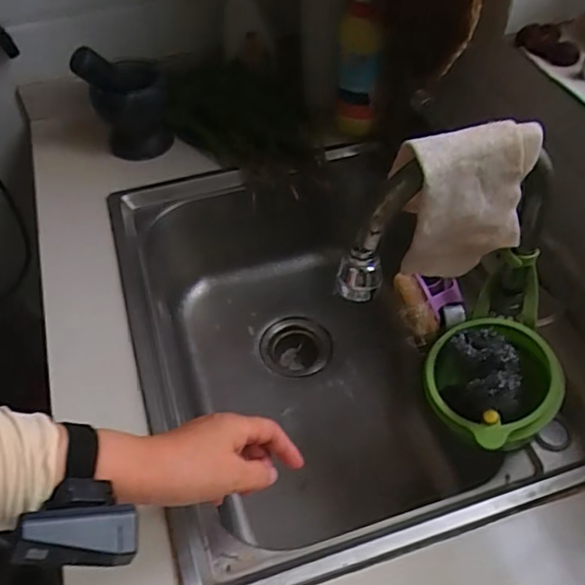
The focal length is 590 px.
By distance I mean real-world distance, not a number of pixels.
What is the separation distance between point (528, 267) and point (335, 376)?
361 mm

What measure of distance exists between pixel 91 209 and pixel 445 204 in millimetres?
569

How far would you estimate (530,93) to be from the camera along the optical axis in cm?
78.7

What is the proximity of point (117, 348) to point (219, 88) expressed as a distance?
0.419 meters

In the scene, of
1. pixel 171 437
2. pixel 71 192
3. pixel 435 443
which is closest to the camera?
pixel 171 437

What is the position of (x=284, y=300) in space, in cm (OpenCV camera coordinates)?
(-1.2, 1.2, 95.3)

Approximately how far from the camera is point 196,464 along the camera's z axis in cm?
42.6

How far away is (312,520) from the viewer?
719 millimetres

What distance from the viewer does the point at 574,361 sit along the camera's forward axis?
0.638m

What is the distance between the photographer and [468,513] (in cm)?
54.2

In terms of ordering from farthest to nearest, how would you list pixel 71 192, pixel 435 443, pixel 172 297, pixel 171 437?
1. pixel 172 297
2. pixel 71 192
3. pixel 435 443
4. pixel 171 437

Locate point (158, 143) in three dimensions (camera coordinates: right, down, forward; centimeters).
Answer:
(-20.7, -23.0, 91.4)

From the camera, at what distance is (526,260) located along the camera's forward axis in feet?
1.839

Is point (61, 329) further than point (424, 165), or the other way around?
point (61, 329)

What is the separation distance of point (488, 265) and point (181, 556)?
40.4 cm

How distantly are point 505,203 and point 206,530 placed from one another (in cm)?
39.3

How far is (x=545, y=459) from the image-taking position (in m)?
0.582

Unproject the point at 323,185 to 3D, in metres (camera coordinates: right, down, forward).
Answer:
(0.048, -0.164, 0.904)

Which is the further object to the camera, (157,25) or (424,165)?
(157,25)

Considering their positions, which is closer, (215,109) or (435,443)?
(435,443)

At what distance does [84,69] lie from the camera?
78.1cm

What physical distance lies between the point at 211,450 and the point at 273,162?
1.830 feet

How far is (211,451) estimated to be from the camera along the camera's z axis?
1.427 feet
